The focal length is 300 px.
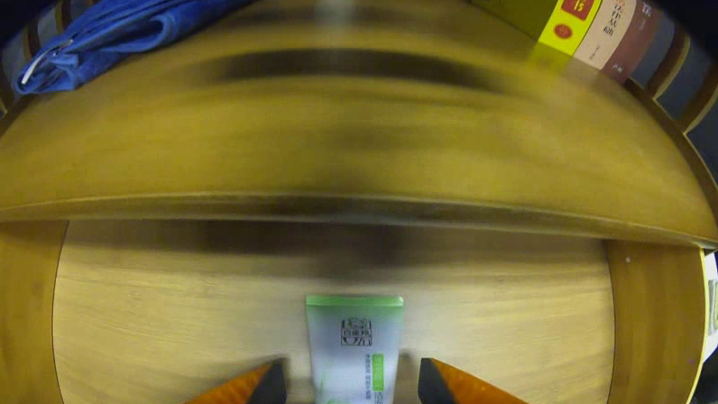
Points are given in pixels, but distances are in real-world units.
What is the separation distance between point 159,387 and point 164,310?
60 millimetres

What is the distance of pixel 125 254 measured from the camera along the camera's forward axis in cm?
14.1

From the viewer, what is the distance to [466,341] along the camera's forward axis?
0.138m

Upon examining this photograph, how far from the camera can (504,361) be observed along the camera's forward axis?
0.134 m

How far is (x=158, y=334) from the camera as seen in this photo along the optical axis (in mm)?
127

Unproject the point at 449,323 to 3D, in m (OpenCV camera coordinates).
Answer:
(0.050, 0.073, 0.141)

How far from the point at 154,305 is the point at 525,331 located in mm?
224

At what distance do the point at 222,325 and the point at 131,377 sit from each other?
0.299 feet

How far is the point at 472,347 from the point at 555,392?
0.294 ft

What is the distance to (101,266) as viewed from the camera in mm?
137

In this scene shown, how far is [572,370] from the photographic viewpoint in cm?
13.2

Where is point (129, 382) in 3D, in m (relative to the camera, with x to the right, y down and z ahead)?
(-0.153, 0.125, 0.111)

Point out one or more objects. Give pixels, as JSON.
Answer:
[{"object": "blue cloth", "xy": [155, 13]}, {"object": "cleanser tube", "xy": [352, 396]}, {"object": "drawer", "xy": [11, 315]}]

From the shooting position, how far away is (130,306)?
5.14 inches

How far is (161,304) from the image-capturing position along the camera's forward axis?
13.3 centimetres
